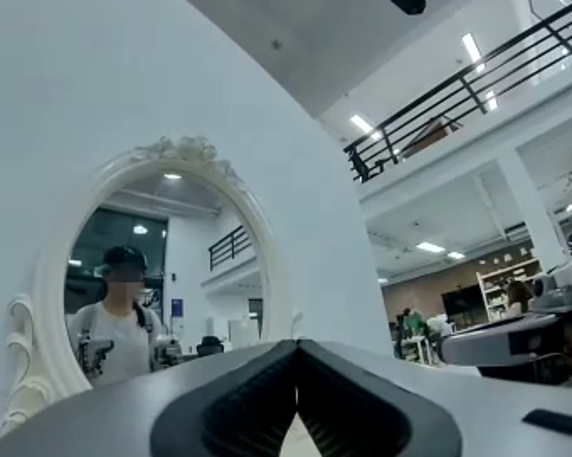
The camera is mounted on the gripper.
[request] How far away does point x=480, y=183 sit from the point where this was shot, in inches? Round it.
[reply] Roughly 123 in.
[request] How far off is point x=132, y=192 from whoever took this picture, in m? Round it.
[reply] The depth is 0.52 m.
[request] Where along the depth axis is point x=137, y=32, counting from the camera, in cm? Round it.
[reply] Around 65 cm.
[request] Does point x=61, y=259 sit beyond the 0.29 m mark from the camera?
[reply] Yes.
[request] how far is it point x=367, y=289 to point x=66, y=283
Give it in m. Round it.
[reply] Straight line: 1.01 m.
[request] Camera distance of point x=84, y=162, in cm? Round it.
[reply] Somewhere near 44 cm.
